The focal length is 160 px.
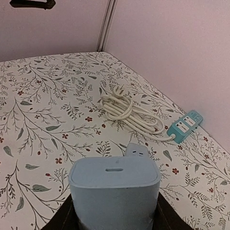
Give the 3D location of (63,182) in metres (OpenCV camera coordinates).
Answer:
(-0.089, 0.117, 0.257)

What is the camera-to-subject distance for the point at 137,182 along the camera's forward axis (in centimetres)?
6.5

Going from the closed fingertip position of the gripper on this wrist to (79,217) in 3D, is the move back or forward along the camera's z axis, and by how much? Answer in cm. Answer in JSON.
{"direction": "back", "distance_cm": 2.5}

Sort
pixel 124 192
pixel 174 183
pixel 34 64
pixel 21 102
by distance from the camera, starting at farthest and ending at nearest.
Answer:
pixel 34 64
pixel 21 102
pixel 174 183
pixel 124 192

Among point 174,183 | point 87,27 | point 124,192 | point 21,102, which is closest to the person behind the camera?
point 124,192

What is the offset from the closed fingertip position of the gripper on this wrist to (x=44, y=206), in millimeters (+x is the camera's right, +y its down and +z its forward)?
(-111, 93, 122)

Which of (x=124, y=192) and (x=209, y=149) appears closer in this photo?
(x=124, y=192)

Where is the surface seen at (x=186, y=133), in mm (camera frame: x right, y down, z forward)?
(187, 47, 399)

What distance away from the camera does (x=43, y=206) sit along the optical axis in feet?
0.705

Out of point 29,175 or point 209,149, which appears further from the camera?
point 209,149

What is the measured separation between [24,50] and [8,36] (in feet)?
0.312

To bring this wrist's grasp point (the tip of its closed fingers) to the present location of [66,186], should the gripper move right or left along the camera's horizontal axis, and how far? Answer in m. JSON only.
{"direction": "left", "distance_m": 0.083}

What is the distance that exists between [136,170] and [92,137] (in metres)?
0.286

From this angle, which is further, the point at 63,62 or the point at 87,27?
the point at 87,27

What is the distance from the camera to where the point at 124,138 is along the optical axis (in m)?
0.374

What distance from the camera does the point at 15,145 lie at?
0.278 metres

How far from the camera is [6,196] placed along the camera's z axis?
0.203 m

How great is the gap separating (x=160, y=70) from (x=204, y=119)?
0.785ft

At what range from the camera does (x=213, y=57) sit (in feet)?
1.338

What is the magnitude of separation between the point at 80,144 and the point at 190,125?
30.0 centimetres

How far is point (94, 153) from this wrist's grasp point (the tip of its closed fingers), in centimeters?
23.4

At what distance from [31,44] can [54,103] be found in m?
0.355

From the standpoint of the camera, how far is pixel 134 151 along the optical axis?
317 millimetres

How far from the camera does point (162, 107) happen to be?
51.7cm

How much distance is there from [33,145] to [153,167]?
0.930ft

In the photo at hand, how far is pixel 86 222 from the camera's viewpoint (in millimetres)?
68

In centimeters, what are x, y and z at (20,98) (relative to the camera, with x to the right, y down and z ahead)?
(-25.0, -4.5, 37.9)
